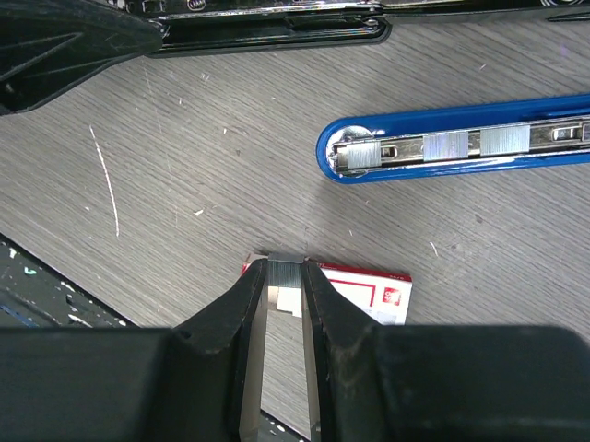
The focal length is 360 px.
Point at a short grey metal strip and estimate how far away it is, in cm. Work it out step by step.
Position in the image: (504, 140)
Edge pixels: (504, 126), (507, 154)
Apparent size = sqrt((507 - 504)^2 + (154 - 126)^2) = 28 px
Actual size: about 1.2 cm
Depth = focal length * actual size / apparent size = 360 * 1.2 / 28 = 15.4 cm
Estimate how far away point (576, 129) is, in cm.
15.7
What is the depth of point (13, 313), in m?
0.319
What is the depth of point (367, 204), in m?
0.214
